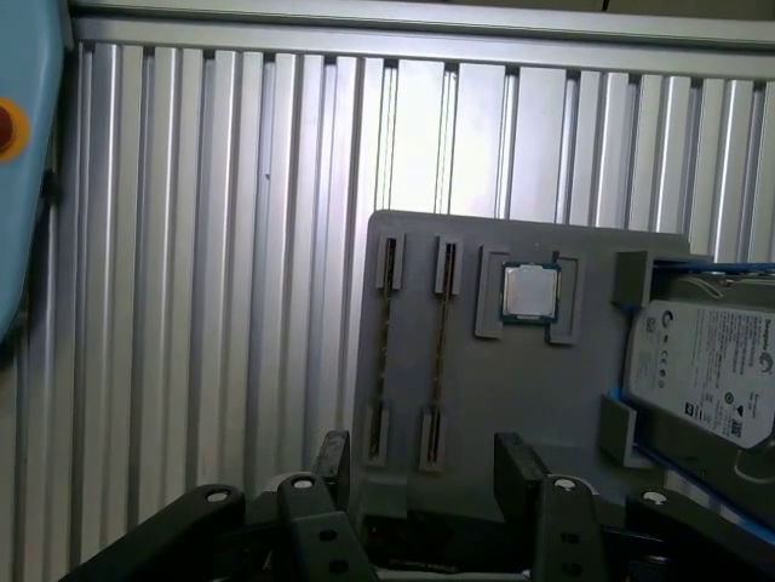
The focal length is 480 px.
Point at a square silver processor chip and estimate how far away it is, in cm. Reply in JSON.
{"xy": [530, 284], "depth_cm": 29.3}
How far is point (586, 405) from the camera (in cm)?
30.8
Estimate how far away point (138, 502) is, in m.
0.327
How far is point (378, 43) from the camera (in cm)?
30.6
